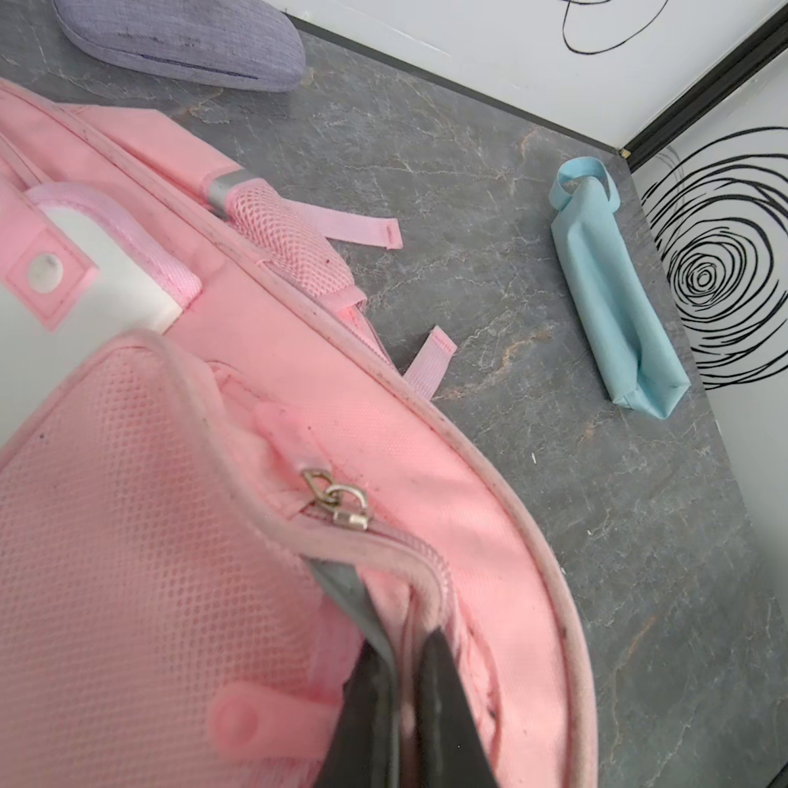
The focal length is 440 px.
Which is farther away in this picture, the light-blue pouch at (639, 365) or the pink strap at (354, 228)?
The light-blue pouch is deeper.
What is the true length of the light-blue pouch at (639, 365), not its size in pixels?
About 11 inches.
